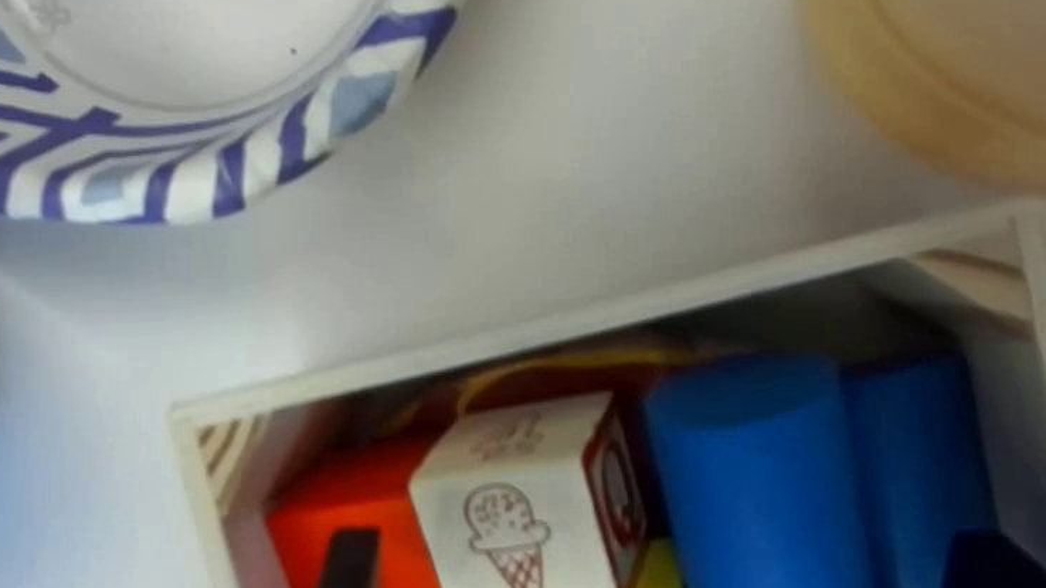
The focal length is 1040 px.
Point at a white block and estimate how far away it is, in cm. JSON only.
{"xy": [529, 505], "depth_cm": 16.6}
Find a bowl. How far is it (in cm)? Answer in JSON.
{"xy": [112, 80], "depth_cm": 22.4}
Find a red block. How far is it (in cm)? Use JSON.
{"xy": [346, 493], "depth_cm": 18.0}
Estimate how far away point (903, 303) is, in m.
0.189
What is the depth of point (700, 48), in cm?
20.1
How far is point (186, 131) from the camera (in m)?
0.212
